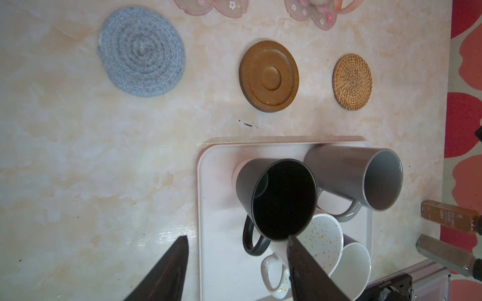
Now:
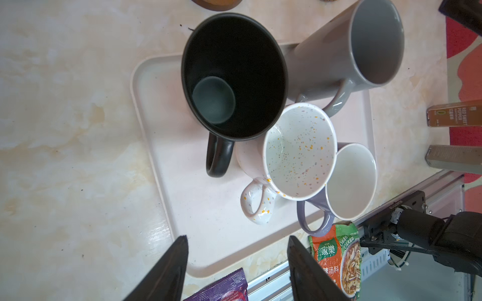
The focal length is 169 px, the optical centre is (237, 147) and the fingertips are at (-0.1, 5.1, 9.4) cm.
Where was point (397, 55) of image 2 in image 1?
[397, 190]
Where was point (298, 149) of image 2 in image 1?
[310, 231]
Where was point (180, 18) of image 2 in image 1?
[239, 116]
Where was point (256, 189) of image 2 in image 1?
[273, 261]
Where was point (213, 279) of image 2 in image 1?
out of view
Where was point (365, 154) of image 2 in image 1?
[364, 251]
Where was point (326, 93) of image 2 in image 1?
[340, 196]
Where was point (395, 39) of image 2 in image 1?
[397, 181]
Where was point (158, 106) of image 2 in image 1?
[212, 178]
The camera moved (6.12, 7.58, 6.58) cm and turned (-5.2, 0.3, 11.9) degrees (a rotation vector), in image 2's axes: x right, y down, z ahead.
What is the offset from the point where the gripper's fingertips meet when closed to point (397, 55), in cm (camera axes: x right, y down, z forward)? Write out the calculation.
Match in image 1: (397, 190)
Lens distortion: small, but non-square pixels can throw off triangulation
Depth ≈ 17.8 cm
Right of the camera ≈ 16.9 cm
Down from the camera ≈ -9.1 cm
From the fingertips = (right, down, depth) - fingertips = (16.9, -9.1, 17.8) - (-0.1, 5.1, 9.4) = (17.0, -14.2, 8.4) cm
Is that point where the fingertips would close? no
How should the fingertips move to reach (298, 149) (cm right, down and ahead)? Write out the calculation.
Match in image 1: (310, 231)
Lens distortion: small, but non-square pixels can throw off triangulation
Depth ≈ 23.0 cm
Right of the camera = (x - centre x) × depth / focal length = (298 - 237) × 23.0 / 169 = 8.3 cm
Down from the camera = (y - centre y) × depth / focal length = (149 - 147) × 23.0 / 169 = 0.3 cm
From the fingertips = (right, down, depth) - fingertips = (8.3, 0.3, 23.0) - (-0.1, 5.1, 9.4) = (8.4, -4.8, 13.6) cm
Is that point where the fingertips would close? no
